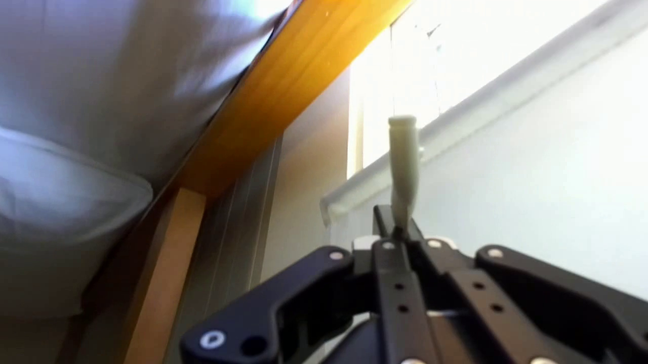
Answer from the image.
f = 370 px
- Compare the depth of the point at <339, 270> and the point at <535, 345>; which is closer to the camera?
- the point at <535, 345>
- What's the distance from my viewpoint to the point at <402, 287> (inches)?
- 3.8 in
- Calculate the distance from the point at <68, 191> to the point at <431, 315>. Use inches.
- 25.2 in
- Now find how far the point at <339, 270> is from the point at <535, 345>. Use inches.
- 2.2 in
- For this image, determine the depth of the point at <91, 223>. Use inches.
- 24.5 in
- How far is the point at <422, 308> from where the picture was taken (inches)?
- 3.5 in
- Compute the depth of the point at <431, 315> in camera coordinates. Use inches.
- 3.8 in
